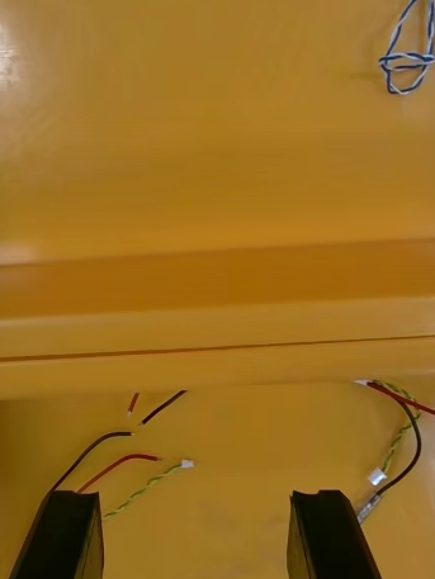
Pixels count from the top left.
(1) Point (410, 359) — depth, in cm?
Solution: 17.9cm.
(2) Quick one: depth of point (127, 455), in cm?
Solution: 26.5cm.
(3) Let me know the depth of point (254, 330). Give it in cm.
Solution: 17.7cm.
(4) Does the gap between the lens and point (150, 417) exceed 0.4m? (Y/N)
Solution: N.
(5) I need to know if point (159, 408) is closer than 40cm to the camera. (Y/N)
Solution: Y.
